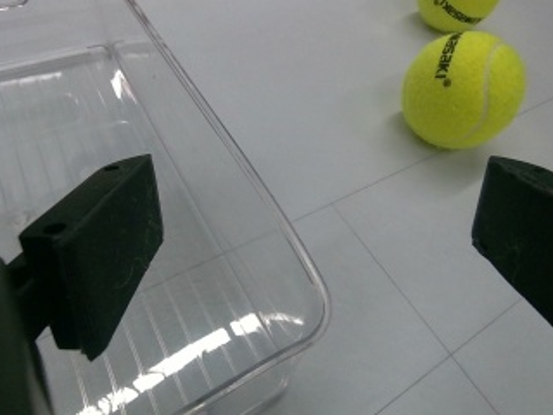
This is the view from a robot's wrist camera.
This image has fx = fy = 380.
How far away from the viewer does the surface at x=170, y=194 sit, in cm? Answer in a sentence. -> The depth of the surface at x=170, y=194 is 19.2cm.
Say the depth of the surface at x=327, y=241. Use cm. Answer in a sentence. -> The distance between the lens and the surface at x=327, y=241 is 18.3cm.
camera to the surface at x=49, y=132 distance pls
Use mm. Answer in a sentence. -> Seen from the camera, the surface at x=49, y=132 lies at a depth of 216mm.
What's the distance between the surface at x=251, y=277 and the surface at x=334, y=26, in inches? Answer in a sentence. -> The direct distance between the surface at x=251, y=277 and the surface at x=334, y=26 works out to 9.1in.
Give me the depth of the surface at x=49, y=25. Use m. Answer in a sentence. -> The distance between the lens and the surface at x=49, y=25 is 0.254m.
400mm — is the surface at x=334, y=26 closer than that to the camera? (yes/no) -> Yes
